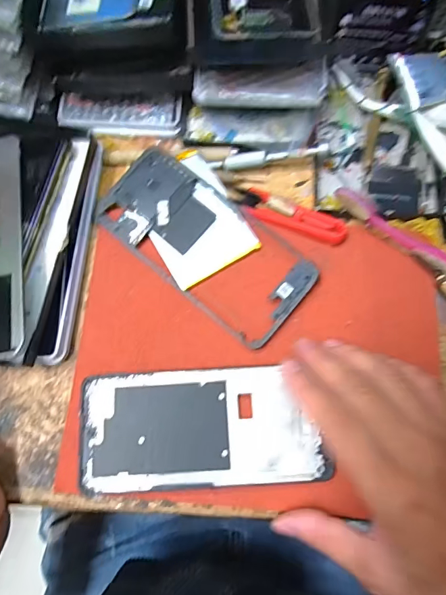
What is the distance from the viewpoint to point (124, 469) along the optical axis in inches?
10.26

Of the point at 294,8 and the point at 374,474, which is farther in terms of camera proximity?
the point at 294,8

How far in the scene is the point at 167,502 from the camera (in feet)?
0.871

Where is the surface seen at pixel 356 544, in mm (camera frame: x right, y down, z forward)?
(75, 138, 226)

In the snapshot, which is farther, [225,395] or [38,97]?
[38,97]

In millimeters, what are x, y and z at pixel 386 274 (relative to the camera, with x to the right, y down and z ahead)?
(119, -17, 295)

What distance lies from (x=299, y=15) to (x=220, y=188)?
124 mm

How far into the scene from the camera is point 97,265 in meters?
0.305

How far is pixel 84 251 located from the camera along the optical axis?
0.993 ft

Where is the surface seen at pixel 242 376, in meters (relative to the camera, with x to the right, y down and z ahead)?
(0.014, 0.054, 0.275)

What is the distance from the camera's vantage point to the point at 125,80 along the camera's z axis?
1.033 feet

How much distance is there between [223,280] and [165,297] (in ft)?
0.146

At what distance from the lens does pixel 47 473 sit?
27.0 centimetres

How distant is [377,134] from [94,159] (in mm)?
228

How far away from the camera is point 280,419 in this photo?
270 mm

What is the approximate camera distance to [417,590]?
20.4cm

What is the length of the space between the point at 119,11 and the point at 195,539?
449 millimetres

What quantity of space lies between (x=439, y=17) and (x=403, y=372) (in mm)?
297

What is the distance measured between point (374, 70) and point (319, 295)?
200 millimetres

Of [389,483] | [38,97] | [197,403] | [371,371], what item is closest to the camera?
[389,483]

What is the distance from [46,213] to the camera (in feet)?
0.953

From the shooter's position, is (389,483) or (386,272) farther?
(386,272)

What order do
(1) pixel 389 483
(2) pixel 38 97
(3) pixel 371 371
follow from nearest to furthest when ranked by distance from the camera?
(1) pixel 389 483 → (3) pixel 371 371 → (2) pixel 38 97
